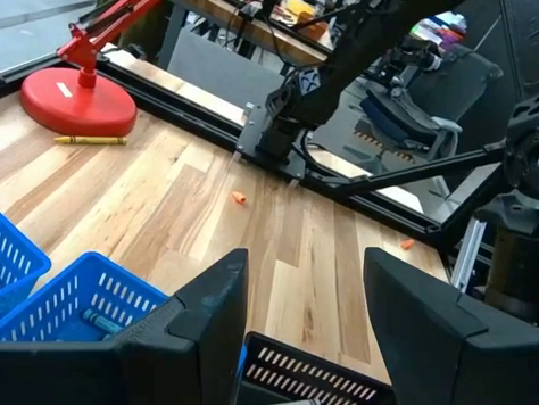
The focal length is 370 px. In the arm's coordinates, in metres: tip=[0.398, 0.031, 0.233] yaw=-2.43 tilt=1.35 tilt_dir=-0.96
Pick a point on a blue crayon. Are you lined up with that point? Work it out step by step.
Blue crayon: at (92, 317)
Spot straight below the gripper: below the image
Gap right in the image ≈ -0.076 m
Gap up in the image ≈ 0.123 m
Image right, in the arm's axes = (cos(yaw), sin(yaw)) = (cos(-2.43), sin(-2.43)) = (-0.757, -0.653)
Image up, in the arm's axes = (-sin(yaw), cos(yaw)) = (0.653, -0.757)
Move = gap right * image right + gap up * image up = -0.076 * (-0.757, -0.653) + 0.123 * (0.653, -0.757) = (0.138, -0.043) m
Goal = tip + move = (0.398, 0.031) + (0.138, -0.043) = (0.536, -0.012) m
Length of the move = sqrt(0.138^2 + (-0.043)^2) = 0.145 m
Lined up (within 0.02 m)? 0.145 >= 0.02, so no
